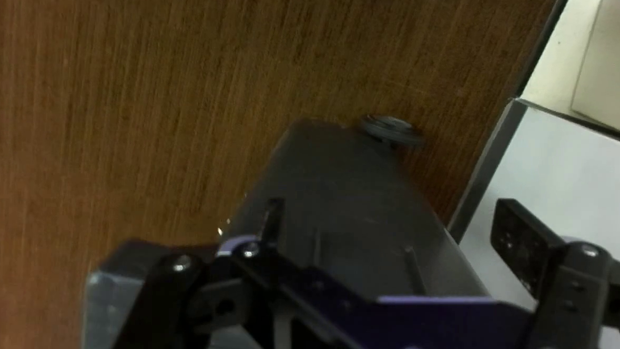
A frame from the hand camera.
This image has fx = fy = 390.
Q1. Would point x=511, y=175 be more than 50 inches from the camera in this shot? (yes/no)
A1. No

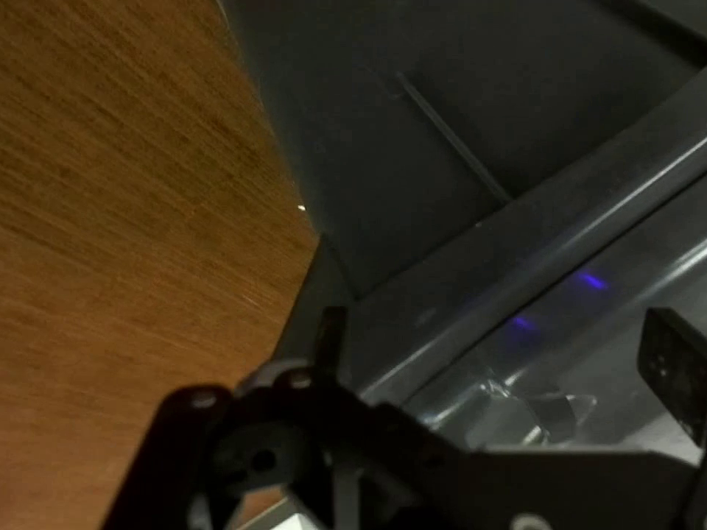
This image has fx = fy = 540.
Q2. Would point x=269, y=288 be more than 40 inches from the camera in this shot? (yes/no)
A2. Yes

